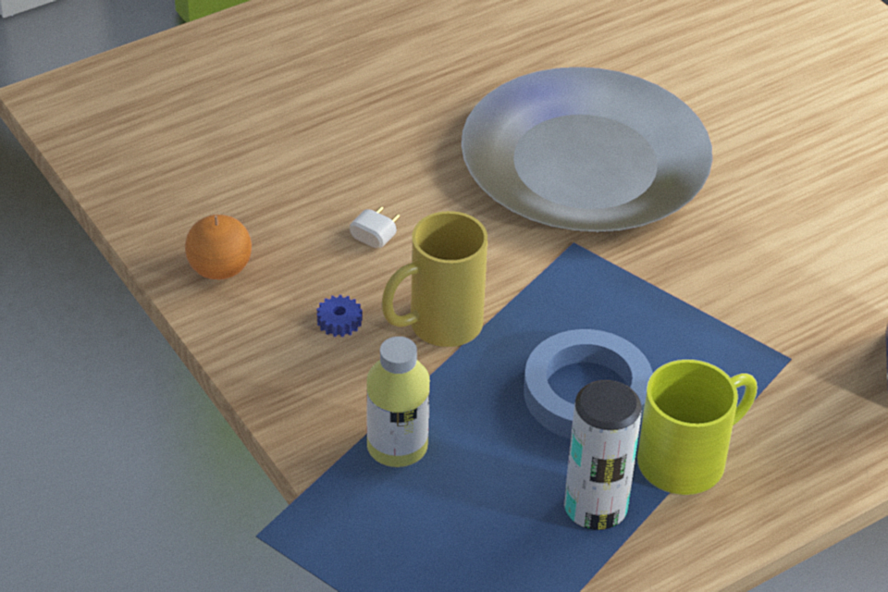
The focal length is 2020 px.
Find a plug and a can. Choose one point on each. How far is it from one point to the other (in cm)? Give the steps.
Plug: pixel (373, 228), depth ≈ 190.7 cm
Can: pixel (602, 454), depth ≈ 161.0 cm
Offset across the image ≈ 27.1 cm
Depth offset = 190.7 - 161.0 = 29.7 cm
Distance = √(offset across the image² + depth offset²) = √(27.1² + 29.7²) = 40.2 cm
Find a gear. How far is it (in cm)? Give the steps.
Position in the image: (339, 315)
Edge pixels: (316, 315), (362, 315)
Size in the image = 362 - 316 = 46 px
Real size ≈ 4.1 cm
Depth = focal length · real size / size in the image = 2020 · 4.1 / 46 = 180.0 cm
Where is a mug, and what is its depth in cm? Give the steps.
Position in the image: (443, 279)
Edge pixels: (430, 344), (438, 211)
Size in the image = √((438 - 430)² + (344 - 211)²) = 133 px
Real size ≈ 12.1 cm
Depth = focal length · real size / size in the image = 2020 · 12.1 / 133 = 183.8 cm
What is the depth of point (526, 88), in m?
2.065
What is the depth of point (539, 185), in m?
1.982
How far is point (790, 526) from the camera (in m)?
1.693
